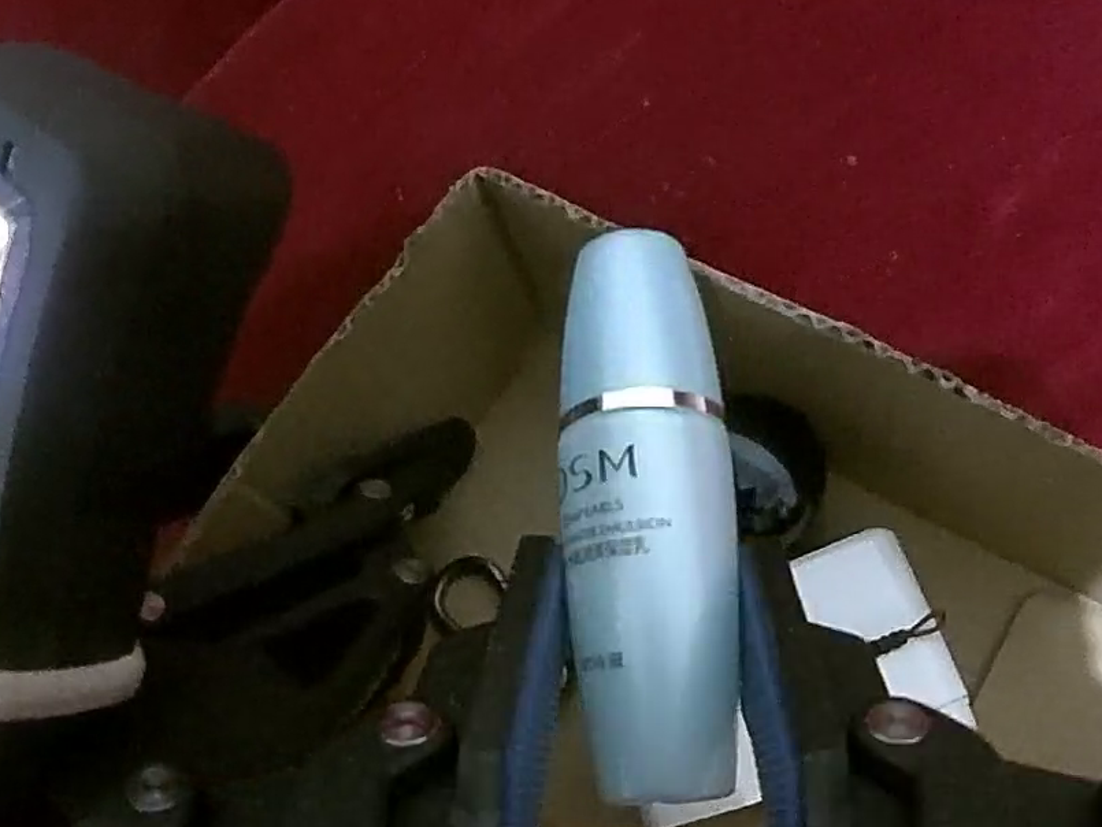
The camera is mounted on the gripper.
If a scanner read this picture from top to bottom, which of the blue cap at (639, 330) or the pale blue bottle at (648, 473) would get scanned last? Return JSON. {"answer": "the pale blue bottle"}
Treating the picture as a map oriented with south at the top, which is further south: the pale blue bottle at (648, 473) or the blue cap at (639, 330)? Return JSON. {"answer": "the blue cap"}
